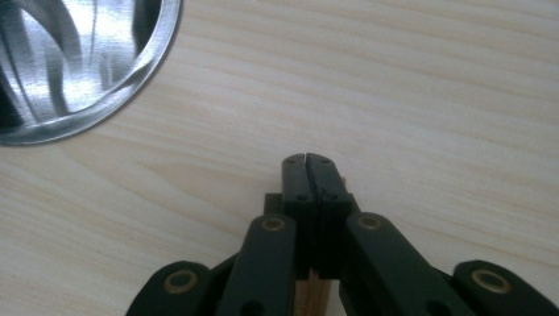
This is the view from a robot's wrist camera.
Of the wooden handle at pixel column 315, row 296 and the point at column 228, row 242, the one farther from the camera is the point at column 228, row 242.
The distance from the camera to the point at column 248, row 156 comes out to 0.141 metres.
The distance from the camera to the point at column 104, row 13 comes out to 0.149 metres.
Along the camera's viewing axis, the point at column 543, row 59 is 0.142 metres out.
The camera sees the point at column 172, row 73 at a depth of 0.148 metres.
